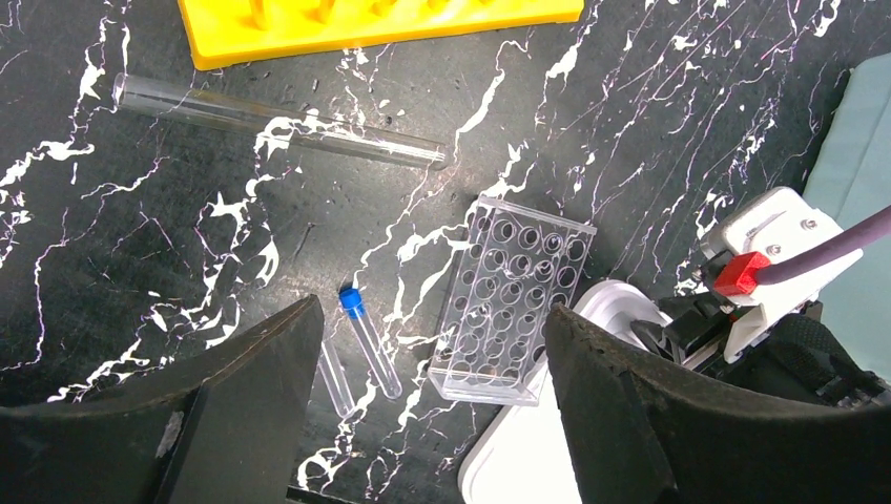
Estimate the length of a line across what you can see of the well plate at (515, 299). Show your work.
Real span ≈ 13.9 cm
Opposite edges: (478, 402), (537, 210)
Span in pixels = √((537 − 478)² + (402 − 210)²) = 201 px
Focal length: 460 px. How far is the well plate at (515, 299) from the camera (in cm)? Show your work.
Distance from the camera = focal length × real span / span in pixels = 460 × 13.9 / 201 = 31.8 cm
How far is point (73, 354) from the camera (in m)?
0.25
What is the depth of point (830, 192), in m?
0.37
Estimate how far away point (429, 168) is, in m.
0.29
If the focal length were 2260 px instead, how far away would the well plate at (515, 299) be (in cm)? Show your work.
Distance from the camera = focal length × real span / span in pixels = 2260 × 13.9 / 201 = 156.3 cm
